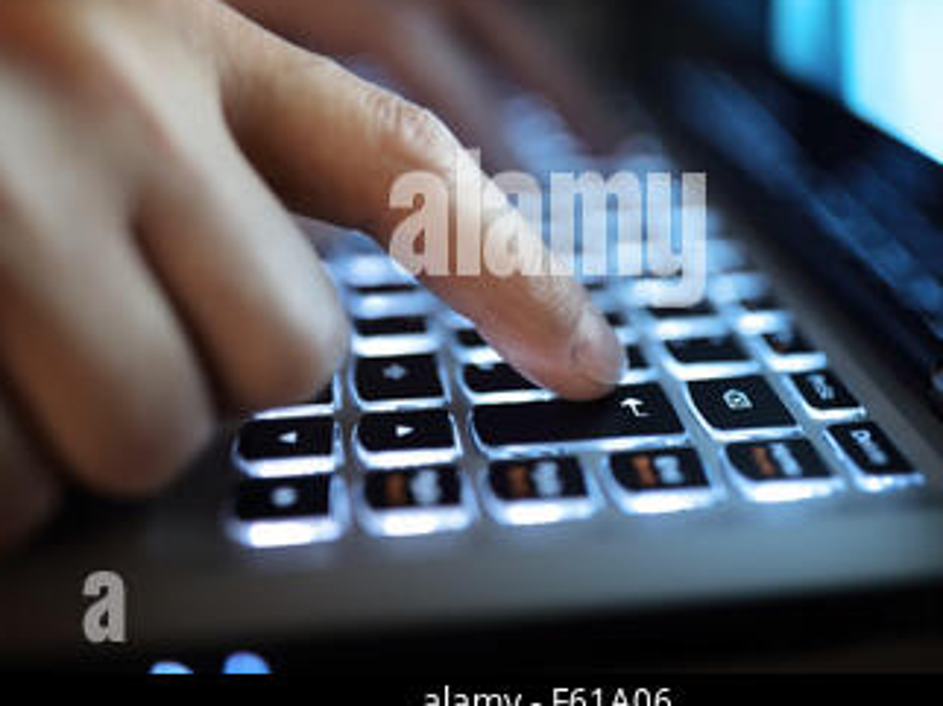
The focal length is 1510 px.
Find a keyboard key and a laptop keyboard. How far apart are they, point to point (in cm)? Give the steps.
Keyboard key: pixel (578, 420), depth ≈ 25.0 cm
Laptop keyboard: pixel (543, 443), depth ≈ 24.4 cm
Offset in the image plane ≈ 0.7 cm
Depth offset = 25.0 − 24.4 = 0.6 cm
Distance = √(offset in the image plane² + depth offset²) = √(0.7² + 0.6²) = 0.9 cm
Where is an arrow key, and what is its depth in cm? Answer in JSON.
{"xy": [405, 437], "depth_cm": 24.4}
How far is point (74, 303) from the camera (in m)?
0.20
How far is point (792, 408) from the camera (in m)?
0.26
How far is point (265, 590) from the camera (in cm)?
21.4
